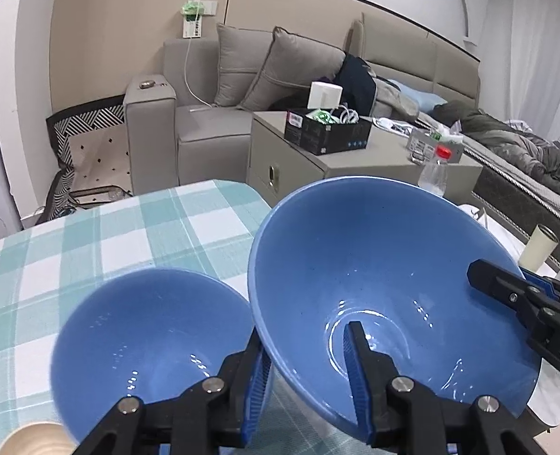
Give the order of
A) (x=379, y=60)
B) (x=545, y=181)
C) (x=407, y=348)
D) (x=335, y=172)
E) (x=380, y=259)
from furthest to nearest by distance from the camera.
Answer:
(x=379, y=60)
(x=545, y=181)
(x=335, y=172)
(x=380, y=259)
(x=407, y=348)

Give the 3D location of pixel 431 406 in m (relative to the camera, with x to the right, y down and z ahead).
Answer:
(0.039, 0.047, 0.057)

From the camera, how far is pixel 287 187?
0.73 meters

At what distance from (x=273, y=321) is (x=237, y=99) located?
1.48 meters

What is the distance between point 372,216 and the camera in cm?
19.4

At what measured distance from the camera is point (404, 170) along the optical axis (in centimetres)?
65.7

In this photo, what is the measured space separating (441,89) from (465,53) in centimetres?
70.4

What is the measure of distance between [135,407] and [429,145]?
2.719ft

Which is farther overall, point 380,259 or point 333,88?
point 333,88

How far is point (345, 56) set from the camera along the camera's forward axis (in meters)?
1.29

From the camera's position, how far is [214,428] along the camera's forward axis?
0.06m

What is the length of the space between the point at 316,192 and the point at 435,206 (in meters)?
0.09

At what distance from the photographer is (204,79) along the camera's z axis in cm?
141.0

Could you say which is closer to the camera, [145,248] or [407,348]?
[407,348]

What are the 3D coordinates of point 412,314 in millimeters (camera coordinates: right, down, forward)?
(95, 62, 184)

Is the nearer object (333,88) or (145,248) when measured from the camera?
(145,248)

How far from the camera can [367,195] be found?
7.49 inches

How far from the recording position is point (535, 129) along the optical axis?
192.9cm

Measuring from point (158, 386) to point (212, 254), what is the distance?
205 mm

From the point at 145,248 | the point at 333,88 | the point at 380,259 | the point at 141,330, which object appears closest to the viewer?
the point at 380,259

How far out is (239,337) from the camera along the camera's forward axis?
212 mm

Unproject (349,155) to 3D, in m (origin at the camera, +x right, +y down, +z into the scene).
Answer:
(0.156, -0.169, 0.635)

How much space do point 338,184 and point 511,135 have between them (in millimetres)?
1660
